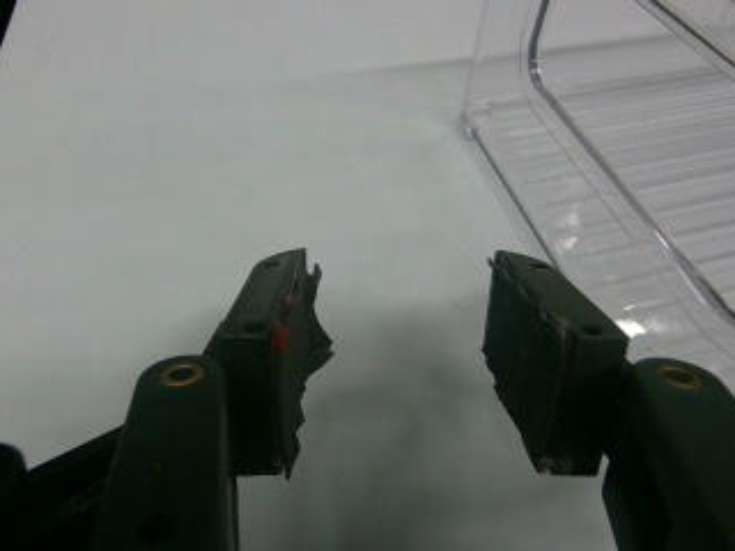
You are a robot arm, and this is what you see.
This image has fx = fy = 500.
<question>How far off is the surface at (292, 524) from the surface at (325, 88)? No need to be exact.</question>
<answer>0.16 m</answer>
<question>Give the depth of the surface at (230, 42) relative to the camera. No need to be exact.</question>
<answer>0.21 m</answer>
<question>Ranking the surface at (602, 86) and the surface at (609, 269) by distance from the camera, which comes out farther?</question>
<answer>The surface at (602, 86)</answer>
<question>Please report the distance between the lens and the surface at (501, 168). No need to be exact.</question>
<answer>0.17 m</answer>
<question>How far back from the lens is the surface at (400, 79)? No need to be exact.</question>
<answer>0.20 m</answer>
